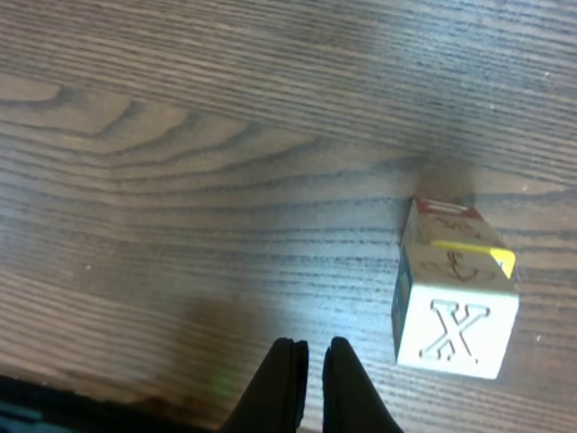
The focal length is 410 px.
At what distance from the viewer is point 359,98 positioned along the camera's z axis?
7.30 inches

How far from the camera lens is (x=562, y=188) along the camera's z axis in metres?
0.18

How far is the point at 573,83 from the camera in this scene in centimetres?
16.8

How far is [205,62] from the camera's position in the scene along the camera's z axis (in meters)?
0.19

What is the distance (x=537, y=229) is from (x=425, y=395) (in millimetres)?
115

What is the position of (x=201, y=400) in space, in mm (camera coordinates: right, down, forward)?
(-56, 120, 265)

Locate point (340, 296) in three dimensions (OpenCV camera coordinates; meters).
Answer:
(0.029, 0.044, 0.222)

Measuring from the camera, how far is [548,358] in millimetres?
213

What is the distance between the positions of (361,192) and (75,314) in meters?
0.19

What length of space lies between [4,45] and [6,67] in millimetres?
10

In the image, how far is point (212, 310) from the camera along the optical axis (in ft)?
0.79

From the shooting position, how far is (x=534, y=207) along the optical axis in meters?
0.19

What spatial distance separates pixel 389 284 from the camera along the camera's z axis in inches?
8.44

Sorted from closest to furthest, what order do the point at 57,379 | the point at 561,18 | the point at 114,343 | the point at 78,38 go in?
the point at 561,18
the point at 78,38
the point at 114,343
the point at 57,379

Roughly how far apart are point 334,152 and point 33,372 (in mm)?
256

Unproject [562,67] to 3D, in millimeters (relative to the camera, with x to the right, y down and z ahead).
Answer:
(116, -63, 167)

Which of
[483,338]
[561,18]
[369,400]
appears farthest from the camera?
[561,18]

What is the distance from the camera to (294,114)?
0.19 m

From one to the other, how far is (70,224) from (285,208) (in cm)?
12.6

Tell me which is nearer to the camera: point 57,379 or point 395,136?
point 395,136

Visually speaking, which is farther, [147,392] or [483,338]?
[147,392]

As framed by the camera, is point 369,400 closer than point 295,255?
Yes

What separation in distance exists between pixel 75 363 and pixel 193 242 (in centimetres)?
13.0
